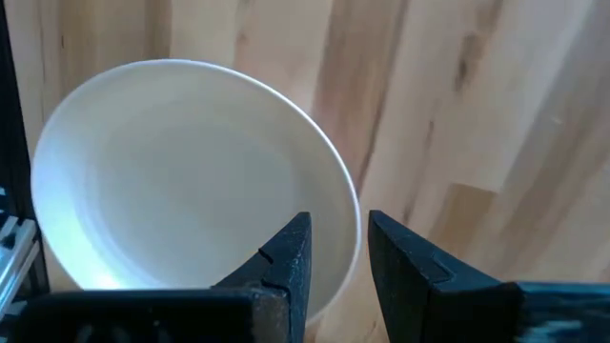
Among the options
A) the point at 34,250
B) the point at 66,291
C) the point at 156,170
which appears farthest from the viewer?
the point at 66,291

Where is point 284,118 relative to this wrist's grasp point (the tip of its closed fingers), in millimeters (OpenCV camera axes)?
(-26, -51, 76)

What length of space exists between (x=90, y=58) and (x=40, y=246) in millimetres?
165

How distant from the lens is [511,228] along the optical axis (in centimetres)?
21.3

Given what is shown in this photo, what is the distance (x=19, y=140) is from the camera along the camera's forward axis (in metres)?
0.21

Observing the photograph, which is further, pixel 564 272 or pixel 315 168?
pixel 564 272

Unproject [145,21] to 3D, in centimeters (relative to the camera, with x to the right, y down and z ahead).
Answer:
(-9.5, -8.7, 17.6)

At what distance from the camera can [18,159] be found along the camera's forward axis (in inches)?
8.47

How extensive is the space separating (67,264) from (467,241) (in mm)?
276

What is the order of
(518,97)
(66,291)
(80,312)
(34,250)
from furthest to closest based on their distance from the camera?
1. (66,291)
2. (34,250)
3. (518,97)
4. (80,312)

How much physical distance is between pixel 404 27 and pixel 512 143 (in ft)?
0.32

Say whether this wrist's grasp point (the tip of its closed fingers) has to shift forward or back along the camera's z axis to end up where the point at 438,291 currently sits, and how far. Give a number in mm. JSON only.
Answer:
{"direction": "back", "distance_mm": 52}

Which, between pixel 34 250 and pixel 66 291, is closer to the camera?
pixel 34 250

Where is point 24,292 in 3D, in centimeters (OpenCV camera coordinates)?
(-24.6, 10.3, 26.3)

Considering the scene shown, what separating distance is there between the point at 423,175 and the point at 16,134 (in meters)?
0.28

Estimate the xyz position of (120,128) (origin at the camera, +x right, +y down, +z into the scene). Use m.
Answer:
(-0.119, -0.028, 0.192)

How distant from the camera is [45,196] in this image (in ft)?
0.62

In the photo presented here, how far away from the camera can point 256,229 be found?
8.89 inches

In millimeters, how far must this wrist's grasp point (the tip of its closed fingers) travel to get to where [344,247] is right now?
95

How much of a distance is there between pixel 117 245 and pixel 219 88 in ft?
0.47

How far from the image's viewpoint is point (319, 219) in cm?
20.8

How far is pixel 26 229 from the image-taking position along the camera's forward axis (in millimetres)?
232

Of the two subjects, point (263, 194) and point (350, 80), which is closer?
point (350, 80)

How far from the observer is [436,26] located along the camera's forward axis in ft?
0.56

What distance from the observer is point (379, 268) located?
0.09 meters

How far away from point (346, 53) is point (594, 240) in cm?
21.5

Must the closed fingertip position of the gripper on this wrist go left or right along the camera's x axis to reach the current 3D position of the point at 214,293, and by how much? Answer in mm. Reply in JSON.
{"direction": "left", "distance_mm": 22}
